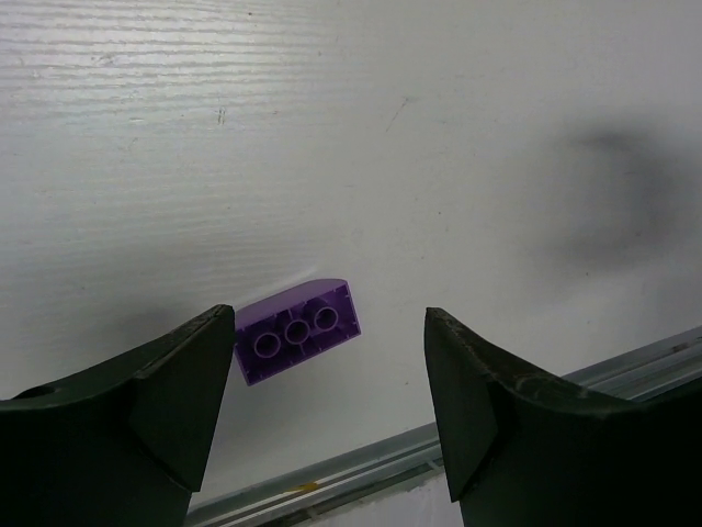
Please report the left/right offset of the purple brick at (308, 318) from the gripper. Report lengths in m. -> Left by 0.012 metres
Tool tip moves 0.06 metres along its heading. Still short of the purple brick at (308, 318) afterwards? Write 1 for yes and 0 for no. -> 0
